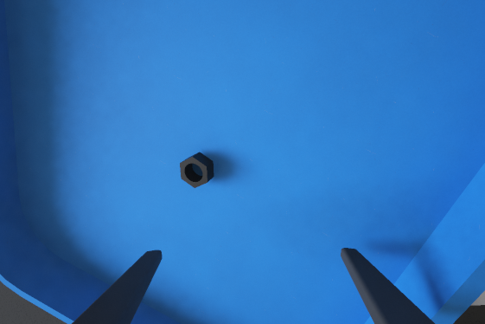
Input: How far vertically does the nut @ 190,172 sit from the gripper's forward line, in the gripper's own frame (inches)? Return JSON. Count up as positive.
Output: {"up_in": 1.3}
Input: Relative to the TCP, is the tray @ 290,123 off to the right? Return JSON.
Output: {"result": true}
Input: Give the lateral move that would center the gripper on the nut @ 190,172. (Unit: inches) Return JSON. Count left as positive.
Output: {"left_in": 1.4}
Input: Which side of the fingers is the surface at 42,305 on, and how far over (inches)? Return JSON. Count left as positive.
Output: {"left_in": 5.8}
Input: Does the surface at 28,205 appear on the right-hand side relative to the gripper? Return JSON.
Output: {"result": false}
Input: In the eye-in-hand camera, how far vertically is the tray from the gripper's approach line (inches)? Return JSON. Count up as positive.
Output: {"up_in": 2.5}
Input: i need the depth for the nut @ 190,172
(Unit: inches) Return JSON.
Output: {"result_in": 5.8}
